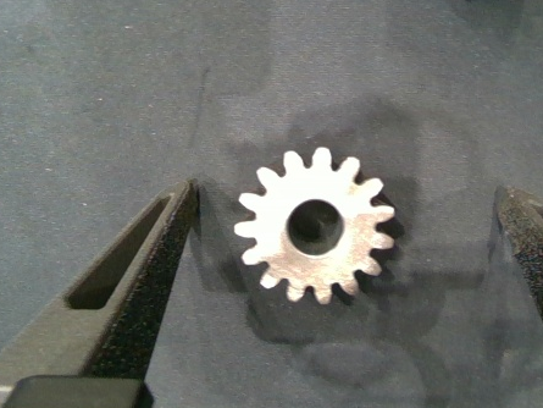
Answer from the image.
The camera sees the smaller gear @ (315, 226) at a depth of 125 mm.
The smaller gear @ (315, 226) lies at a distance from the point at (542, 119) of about 83 mm.
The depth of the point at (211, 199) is 133 mm.
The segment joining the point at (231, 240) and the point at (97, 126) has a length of 56 mm.
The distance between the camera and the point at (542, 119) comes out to 121 mm.
